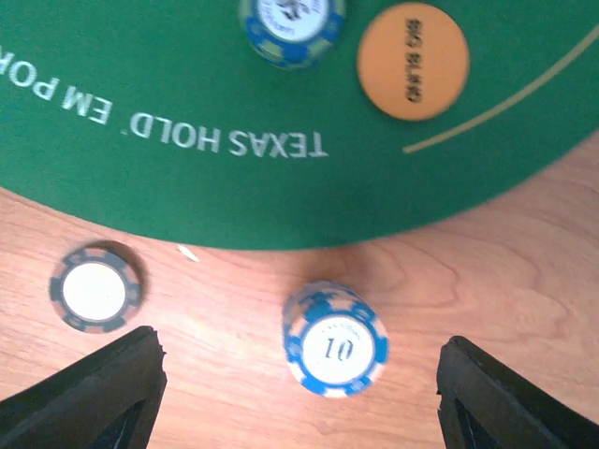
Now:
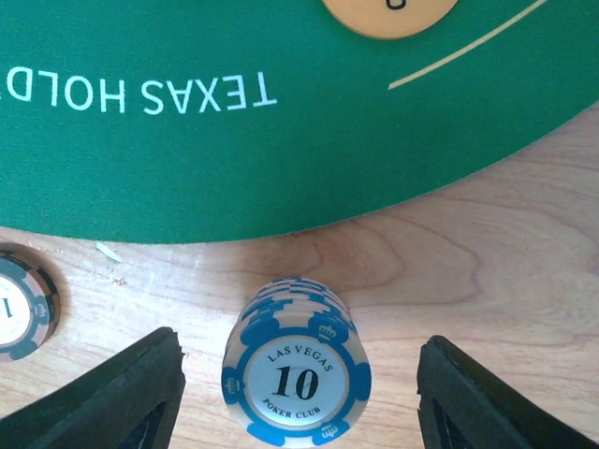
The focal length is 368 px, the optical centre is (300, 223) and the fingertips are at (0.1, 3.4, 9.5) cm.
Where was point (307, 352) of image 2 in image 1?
[348, 328]
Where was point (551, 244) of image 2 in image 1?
[507, 268]
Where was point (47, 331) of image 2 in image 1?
[133, 311]
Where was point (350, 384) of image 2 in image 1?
[375, 352]
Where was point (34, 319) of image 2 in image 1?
[127, 301]
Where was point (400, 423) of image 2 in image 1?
[394, 397]
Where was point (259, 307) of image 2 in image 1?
[311, 296]
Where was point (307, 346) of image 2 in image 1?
[348, 324]
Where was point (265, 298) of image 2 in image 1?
[313, 291]
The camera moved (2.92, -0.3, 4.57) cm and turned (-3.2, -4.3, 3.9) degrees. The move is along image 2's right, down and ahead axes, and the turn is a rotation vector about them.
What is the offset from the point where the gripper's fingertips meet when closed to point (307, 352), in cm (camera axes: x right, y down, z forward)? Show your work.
Match in image 1: (348, 328)
Lens distortion: small
Without the rotation = (348, 328) rotated by (3.2, 4.3, -3.9) degrees = (382, 303)
Disparity in x = 382 - 307 = 75 px
Pixels from centre = 382 - 300 = 82 px
Depth = (focal length * move right - pixels from centre * move ahead) / disparity = (368 * 2.92 - 82 * 4.57) / 75 = (1074.56 - 374.74) / 75 = 699.82 / 75 = 9.3 cm
Right of the camera = (x - centre x) * depth / focal length = (307 - 300) * 9.3 / 368 = 0.2 cm
Down from the camera = (y - centre y) * depth / focal length = (352 - 223) * 9.3 / 368 = 3.3 cm
From the fingertips = (right, down, depth) - fingertips = (0.2, 3.3, 9.3) - (0.1, 3.4, 9.5) = (0.1, -0.1, -0.2) cm
Between the fingers? yes
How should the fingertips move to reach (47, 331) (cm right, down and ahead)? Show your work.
Match in image 1: (133, 311)
Lens distortion: small
Without the rotation = (133, 311) rotated by (3.2, 4.3, -3.9) degrees = (172, 297)
Disparity in x = 172 - 47 = 125 px
Pixels from centre = 172 - 300 = -128 px
Depth = (focal length * move right - pixels from centre * move ahead) / disparity = (368 * 2.92 - (-128) * 4.57) / 125 = (1074.56 - (-584.96)) / 125 = 1659.52 / 125 = 13.3 cm
Right of the camera ≈ -9.3 cm
Down from the camera ≈ 4.0 cm
From the fingertips = (right, down, depth) - fingertips = (-9.3, 4.0, 13.3) - (0.1, 3.4, 9.5) = (-9.4, 0.6, 3.8) cm
Between the fingers? no
